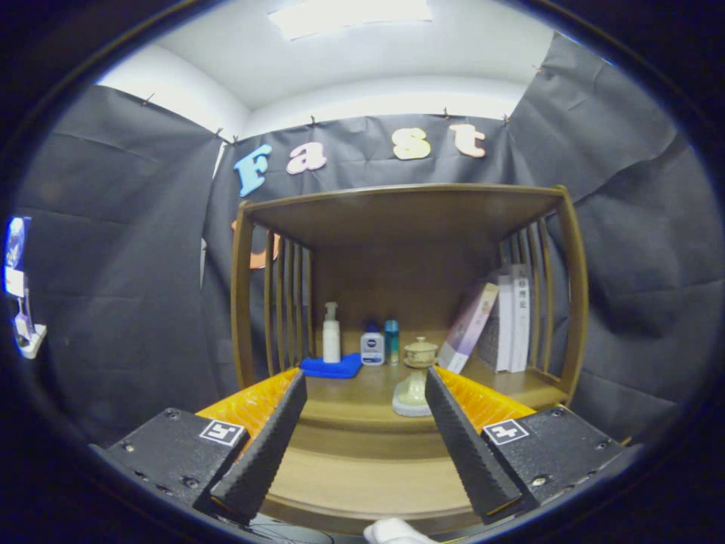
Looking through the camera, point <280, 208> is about thirty-nine centimetres away.
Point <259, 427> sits seven centimetres from the camera.
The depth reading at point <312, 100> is one hundred forty-seven centimetres.
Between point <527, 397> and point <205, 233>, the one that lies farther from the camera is point <205, 233>.
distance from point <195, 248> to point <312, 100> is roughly one hundred sixty-two centimetres
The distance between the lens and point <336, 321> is sixty-two centimetres.
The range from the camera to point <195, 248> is one hundred five centimetres.
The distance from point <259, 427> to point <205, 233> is one hundred thirty-six centimetres.
